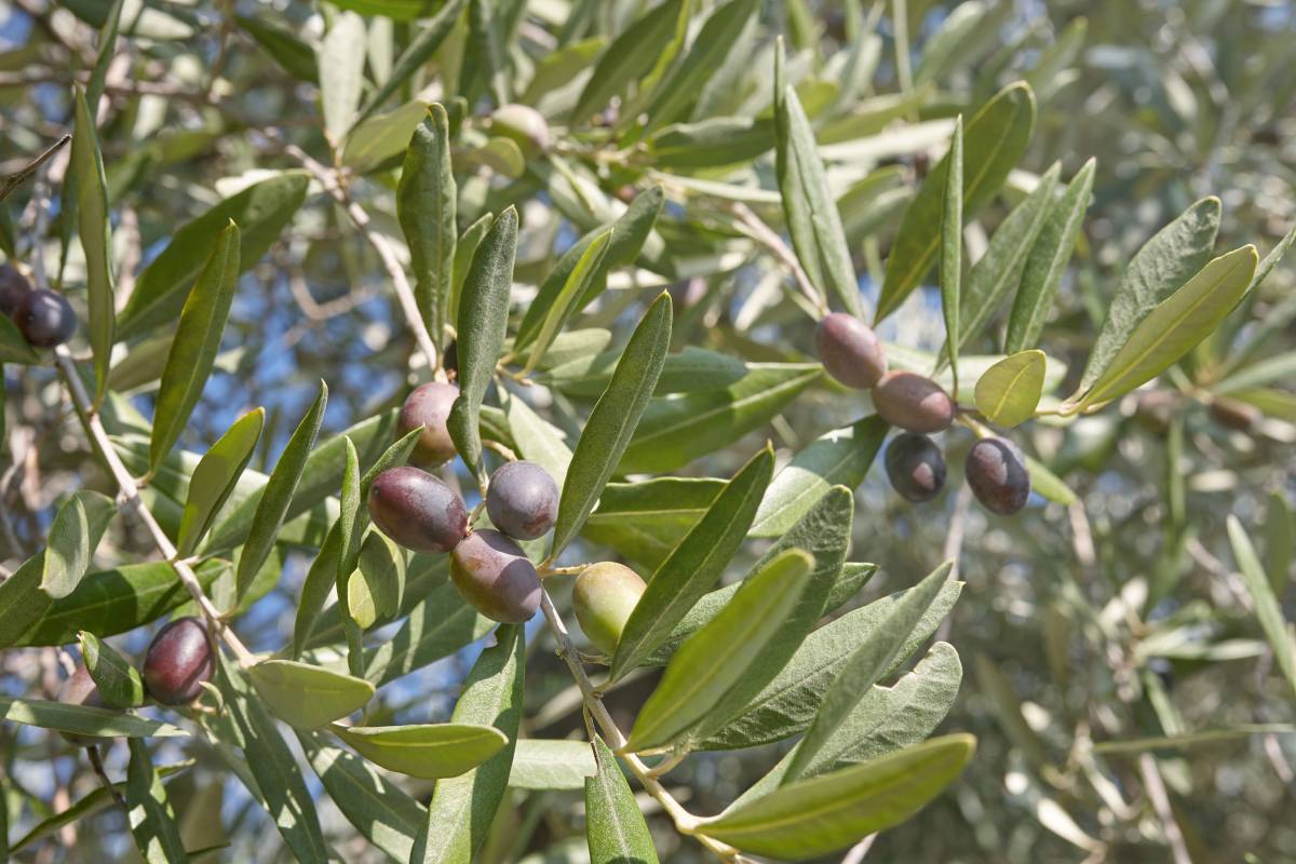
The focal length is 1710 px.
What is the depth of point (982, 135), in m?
0.439
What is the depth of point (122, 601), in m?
0.368
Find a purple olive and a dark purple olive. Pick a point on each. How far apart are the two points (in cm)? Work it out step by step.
Purple olive: at (495, 577), depth: about 31.7 cm
Dark purple olive: at (417, 509), depth: about 31.0 cm
Offset in the image plane: about 1.9 cm
Depth offset = 31.7 - 31.0 = 0.7 cm
Total distance = sqrt(offset in the image plane^2 + depth offset^2) = sqrt(1.9^2 + 0.7^2) = 2.0 cm
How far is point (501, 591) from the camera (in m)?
0.317
